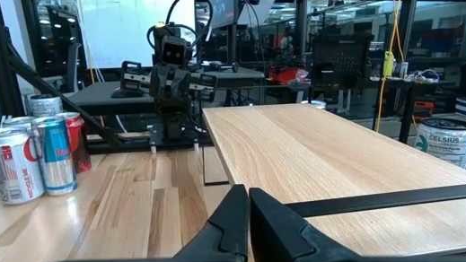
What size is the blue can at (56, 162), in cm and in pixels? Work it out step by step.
True size ≈ 14.0 cm
Endpoints: (46, 117), (64, 194)
Apparent size = √((64 − 46)² + (194 − 117)²) = 79 px
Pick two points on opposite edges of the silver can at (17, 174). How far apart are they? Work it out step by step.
True size ≈ 12.6 cm
Endpoints: (5, 128), (25, 202)
Apparent size = √((25 − 5)² + (202 − 128)²) = 77 px
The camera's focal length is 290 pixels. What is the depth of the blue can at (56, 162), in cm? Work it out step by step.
Depth = focal length × true size / apparent size = 290 × 14.0 / 79 = 51.4 cm
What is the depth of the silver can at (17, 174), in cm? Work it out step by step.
Depth = focal length × true size / apparent size = 290 × 12.6 / 77 = 47.5 cm
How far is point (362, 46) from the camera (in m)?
2.331
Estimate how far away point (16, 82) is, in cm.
64.7
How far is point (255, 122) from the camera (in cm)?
42.3
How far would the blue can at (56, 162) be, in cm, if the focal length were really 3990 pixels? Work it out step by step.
Depth = focal length × true size / apparent size = 3990 × 14.0 / 79 = 707.1 cm
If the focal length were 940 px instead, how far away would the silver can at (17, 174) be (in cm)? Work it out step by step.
Depth = focal length × true size / apparent size = 940 × 12.6 / 77 = 153.8 cm
